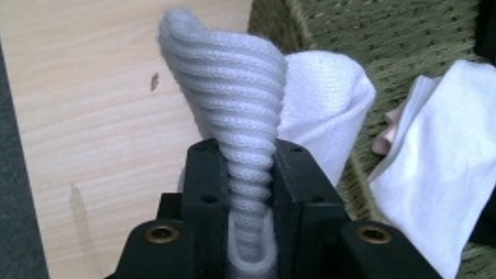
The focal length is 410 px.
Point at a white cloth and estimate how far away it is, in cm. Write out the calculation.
Pixel: (466, 124)
Edge pixels: (396, 130), (492, 187)
Span in pixels = sqrt((492 - 396)**2 + (187 - 130)**2) = 112 px
True span ~ 8.0 cm
Distance = focal length * true span / span in pixels = 410 * 8.0 / 112 = 29.3 cm
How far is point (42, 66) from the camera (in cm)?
32.8
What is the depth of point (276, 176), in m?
0.100
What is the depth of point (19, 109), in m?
0.319
